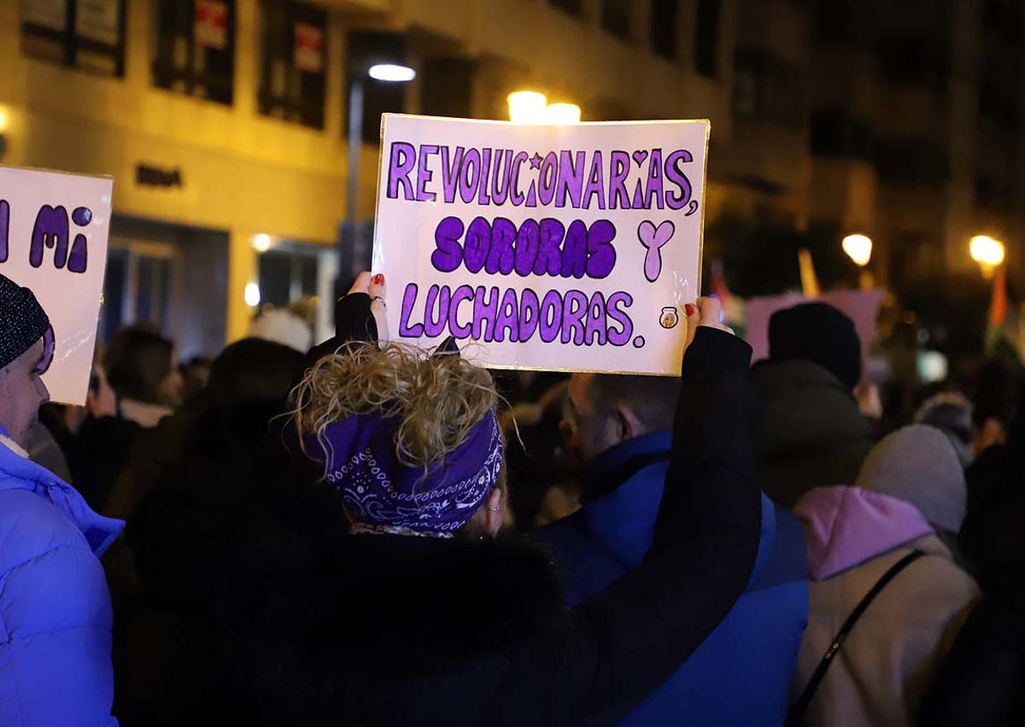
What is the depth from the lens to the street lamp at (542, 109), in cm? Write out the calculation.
Opposite edges: (507, 107), (580, 108)
Actual span parallel to the image plane ≈ 37.2 cm
Apparent span = √((580 - 507)² + (108 - 107)²) = 73 px
Focal length ≈ 1480 px
Depth = focal length × actual span / apparent span = 1480 × 37.2 / 73 = 754.2 cm
